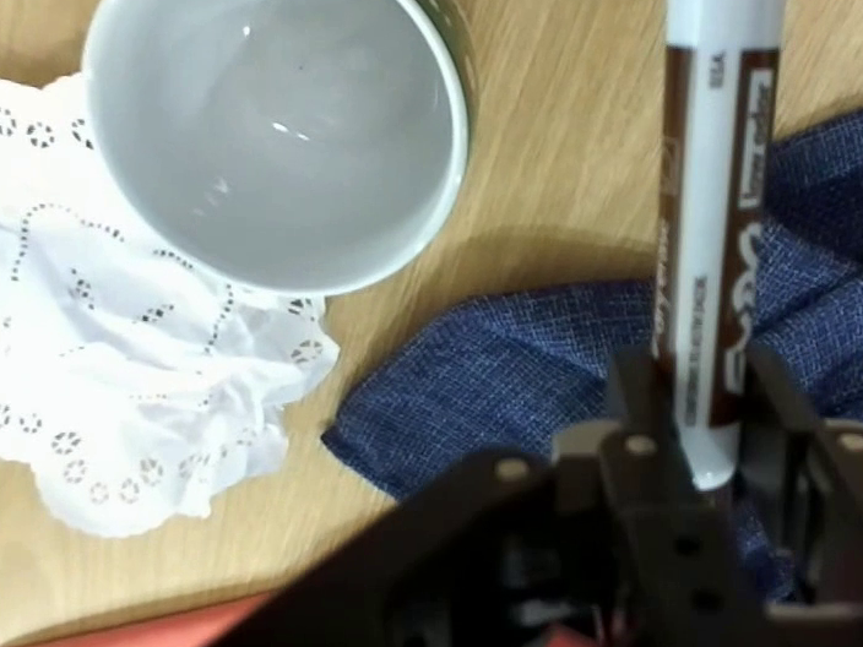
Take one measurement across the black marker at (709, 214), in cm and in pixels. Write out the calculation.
Real size ≈ 1.6 cm
Opposite edges: (660, 212), (760, 217)
Size in the image = √((760 − 660)² + (217 − 212)²) = 100 px
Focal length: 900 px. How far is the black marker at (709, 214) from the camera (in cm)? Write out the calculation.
Distance from the camera = focal length × real size ÷ size in the image = 900 × 1.6 ÷ 100 = 14.4 cm
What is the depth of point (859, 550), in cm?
10.7
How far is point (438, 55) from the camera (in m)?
0.264
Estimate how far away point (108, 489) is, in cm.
47.7
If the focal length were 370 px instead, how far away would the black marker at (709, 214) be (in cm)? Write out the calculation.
Distance from the camera = focal length × real size ÷ size in the image = 370 × 1.6 ÷ 100 = 5.9 cm
